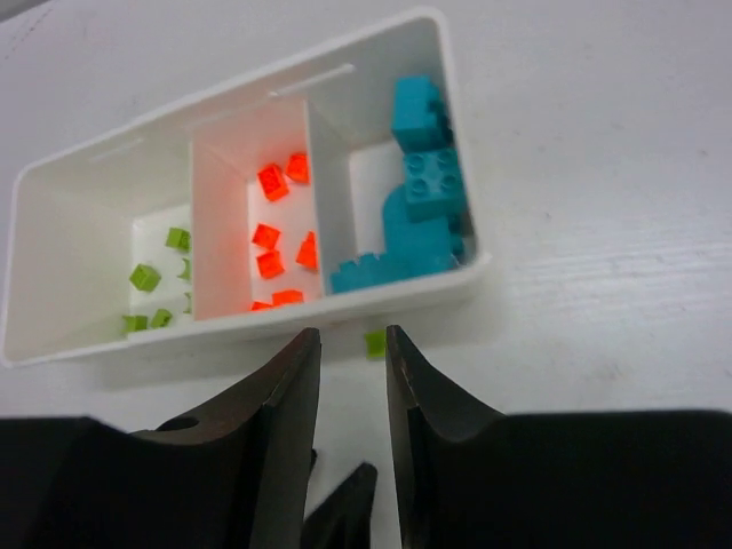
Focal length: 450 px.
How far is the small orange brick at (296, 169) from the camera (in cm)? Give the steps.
Physical size ≈ 2.1 cm
Endpoints: (294, 153), (298, 182)
Size in pixels = √((298 - 294)² + (182 - 153)²) = 29 px
Distance = focal length × physical size / size in pixels = 450 × 2.1 / 29 = 32.6 cm
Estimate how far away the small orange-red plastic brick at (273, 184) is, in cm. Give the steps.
Physical size ≈ 2.6 cm
Endpoints: (266, 166), (279, 198)
Size in pixels = √((279 - 266)² + (198 - 166)²) = 35 px
Distance = focal length × physical size / size in pixels = 450 × 2.6 / 35 = 33.4 cm
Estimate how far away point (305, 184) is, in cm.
33.2
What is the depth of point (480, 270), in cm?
18.7
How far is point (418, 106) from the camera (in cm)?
24.0
